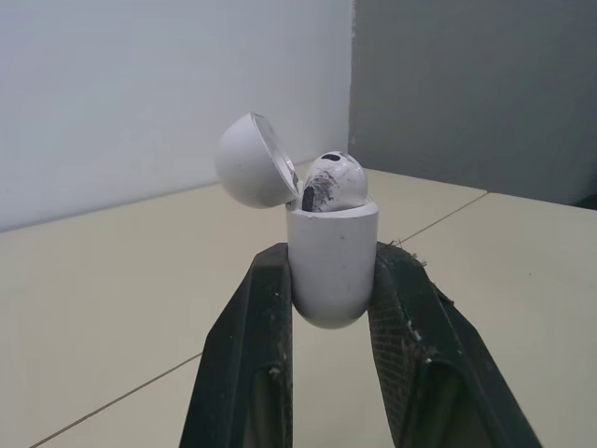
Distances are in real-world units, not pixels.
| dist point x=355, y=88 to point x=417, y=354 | 33 inches |
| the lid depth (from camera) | 3 inches |
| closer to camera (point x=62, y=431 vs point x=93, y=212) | point x=62, y=431 |
